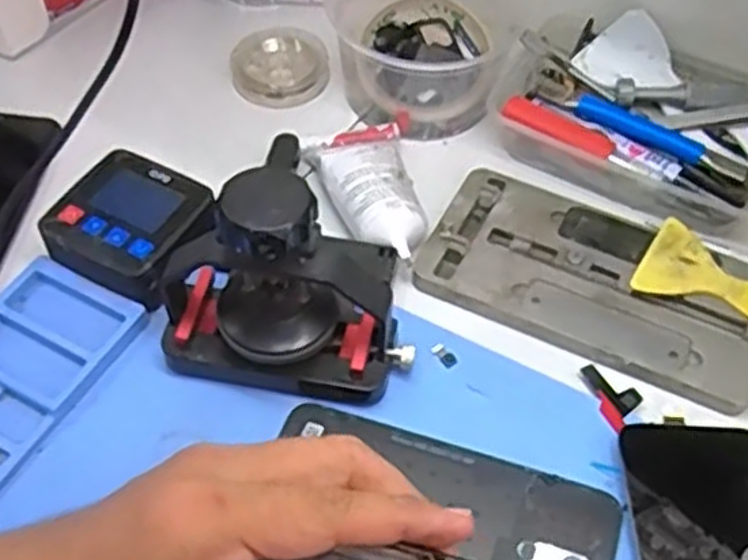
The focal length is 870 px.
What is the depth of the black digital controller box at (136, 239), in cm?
45.4
